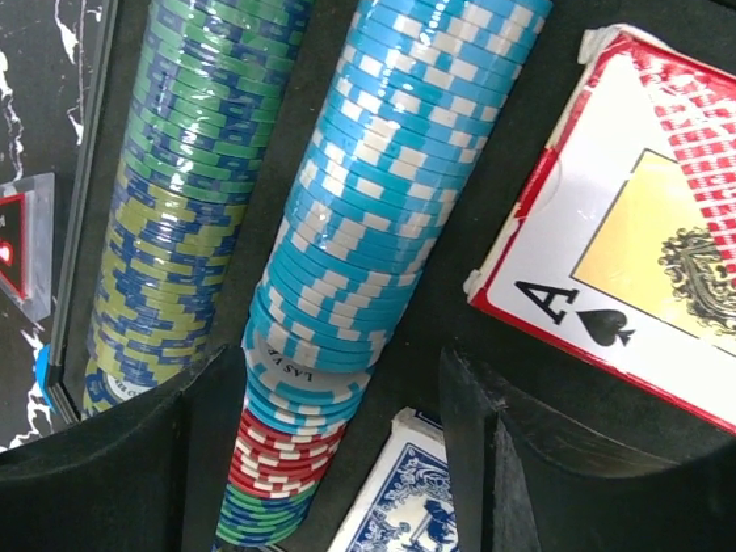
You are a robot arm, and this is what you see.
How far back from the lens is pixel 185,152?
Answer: 14.1 centimeters.
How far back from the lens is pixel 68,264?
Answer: 18.6 centimeters.
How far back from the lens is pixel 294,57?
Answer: 14.1 centimeters.
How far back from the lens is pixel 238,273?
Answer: 16.5 centimeters.
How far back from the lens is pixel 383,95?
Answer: 12.0 centimeters.
